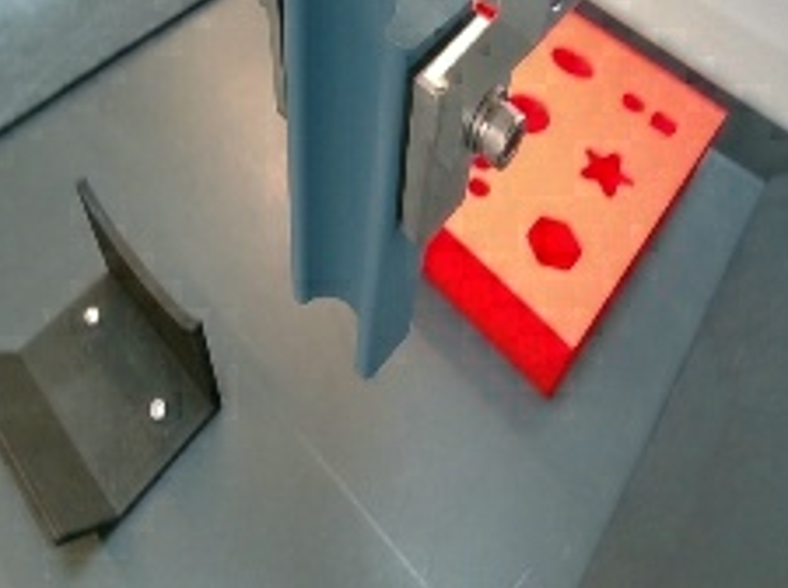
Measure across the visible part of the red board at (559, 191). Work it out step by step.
Actual size ≈ 23.0 cm
Edges: (476, 324), (642, 61)
Size in pixels = √((642 - 476)² + (324 - 61)²) = 311 px
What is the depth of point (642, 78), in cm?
43.8
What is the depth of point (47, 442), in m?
0.318
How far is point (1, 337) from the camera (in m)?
0.372
